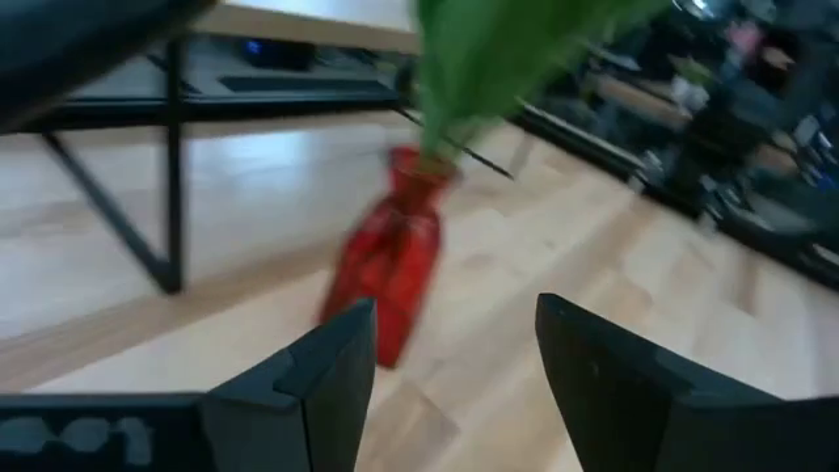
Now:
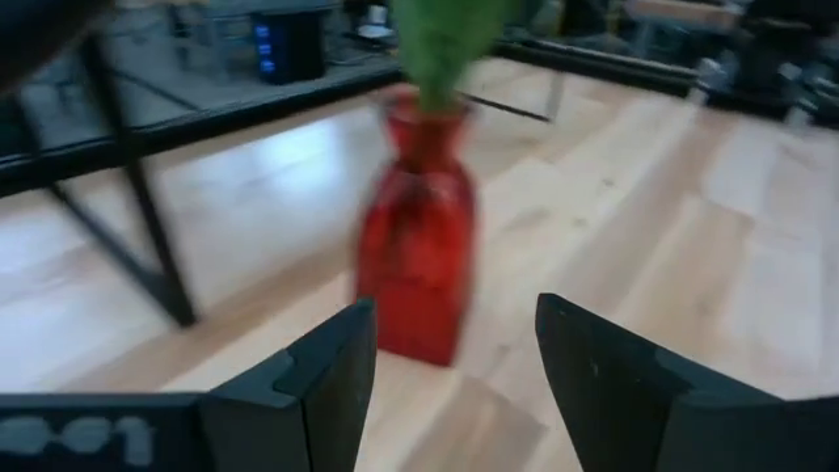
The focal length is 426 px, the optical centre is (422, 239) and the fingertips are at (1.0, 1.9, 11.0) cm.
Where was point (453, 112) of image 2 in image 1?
[443, 171]
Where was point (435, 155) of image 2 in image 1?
[421, 203]
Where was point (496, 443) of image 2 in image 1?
[418, 438]
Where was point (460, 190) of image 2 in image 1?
[433, 234]
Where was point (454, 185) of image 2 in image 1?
[429, 229]
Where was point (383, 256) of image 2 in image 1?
[359, 271]
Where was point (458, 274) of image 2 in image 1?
[415, 297]
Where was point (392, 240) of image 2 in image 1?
[369, 260]
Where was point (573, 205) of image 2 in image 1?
[516, 257]
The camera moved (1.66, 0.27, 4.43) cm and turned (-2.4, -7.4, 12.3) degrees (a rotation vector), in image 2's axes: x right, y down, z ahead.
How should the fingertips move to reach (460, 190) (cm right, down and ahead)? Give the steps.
Same point in image 1: (433, 234)
Lens distortion: small
Without the rotation = (433, 234) rotated by (2.4, 7.4, -12.3) degrees = (485, 208)
Parallax in x = 485 - 460 = 25 px
Pixels from centre = 485 - 422 = 63 px
Depth = (focal length · move right - pixels from centre · move ahead) / parallax = (426 · 1.66 - 63 · 4.43) / 25 = (707.16 - 279.09) / 25 = 428.07 / 25 = 17.1 cm
Right of the camera = (x - centre x) · depth / focal length = (460 - 422) · 17.1 / 426 = 1.5 cm
Down from the camera = (y - centre y) · depth / focal length = (190 - 239) · 17.1 / 426 = -2.0 cm
From the fingertips = (right, down, depth) - fingertips = (1.5, -2.0, 17.1) - (1.0, 1.9, 11.0) = (0.5, -3.9, 6.1) cm
Between the fingers? no
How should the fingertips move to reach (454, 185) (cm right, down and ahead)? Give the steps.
Same point in image 1: (429, 229)
Lens distortion: small
Without the rotation = (429, 229) rotated by (2.4, 7.4, -12.3) degrees = (480, 204)
Parallax in x = 480 - 454 = 26 px
Pixels from centre = 480 - 422 = 58 px
Depth = (focal length · move right - pixels from centre · move ahead) / parallax = (426 · 1.66 - 58 · 4.43) / 26 = (707.16 - 256.94) / 26 = 450.22 / 26 = 17.3 cm
Right of the camera = (x - centre x) · depth / focal length = (454 - 422) · 17.3 / 426 = 1.3 cm
Down from the camera = (y - centre y) · depth / focal length = (185 - 239) · 17.3 / 426 = -2.2 cm
From the fingertips = (right, down, depth) - fingertips = (1.3, -2.2, 17.3) - (1.0, 1.9, 11.0) = (0.3, -4.1, 6.3) cm
Between the fingers? no
